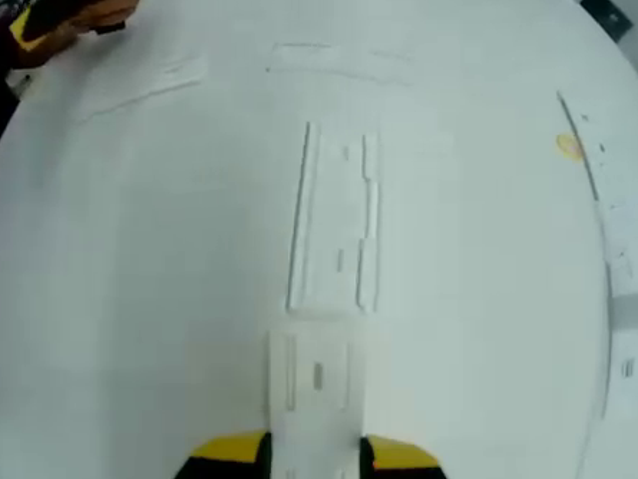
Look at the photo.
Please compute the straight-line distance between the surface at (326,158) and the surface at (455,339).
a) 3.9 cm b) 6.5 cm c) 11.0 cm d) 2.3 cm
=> c
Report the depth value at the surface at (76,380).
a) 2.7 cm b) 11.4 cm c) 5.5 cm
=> b
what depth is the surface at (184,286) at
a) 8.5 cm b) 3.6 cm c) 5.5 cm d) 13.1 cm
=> d
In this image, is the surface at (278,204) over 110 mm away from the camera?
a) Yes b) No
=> a
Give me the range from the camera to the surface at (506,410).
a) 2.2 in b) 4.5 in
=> b
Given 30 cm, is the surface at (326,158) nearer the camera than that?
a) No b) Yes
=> b
